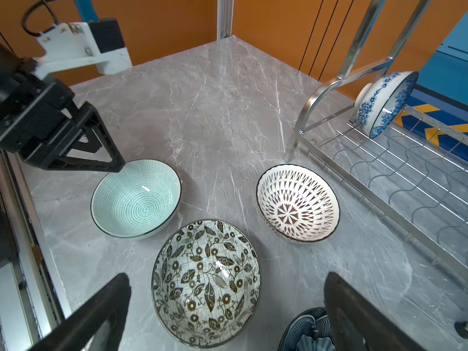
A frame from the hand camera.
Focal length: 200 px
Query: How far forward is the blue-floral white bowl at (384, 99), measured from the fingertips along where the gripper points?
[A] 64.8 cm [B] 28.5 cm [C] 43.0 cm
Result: [B]
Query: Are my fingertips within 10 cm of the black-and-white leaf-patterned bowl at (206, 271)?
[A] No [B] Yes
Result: [A]
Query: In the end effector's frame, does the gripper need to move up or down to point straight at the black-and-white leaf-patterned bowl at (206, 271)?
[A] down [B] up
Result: [A]
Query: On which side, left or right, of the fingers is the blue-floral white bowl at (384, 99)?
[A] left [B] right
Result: [B]
